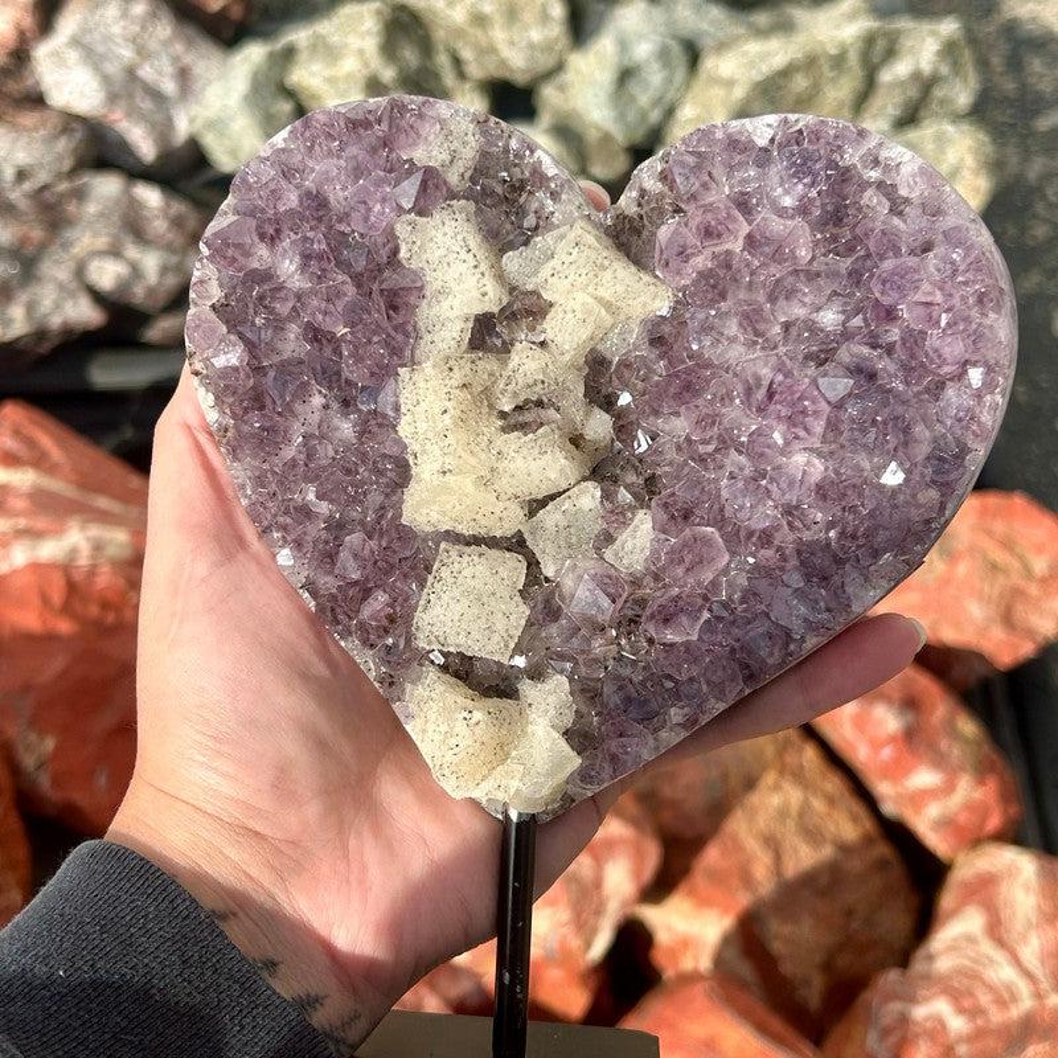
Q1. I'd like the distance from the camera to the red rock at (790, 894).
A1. ~60.2 centimetres

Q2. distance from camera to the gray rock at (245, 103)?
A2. ~70.8 centimetres

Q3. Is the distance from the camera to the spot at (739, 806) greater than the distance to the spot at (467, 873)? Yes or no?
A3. yes

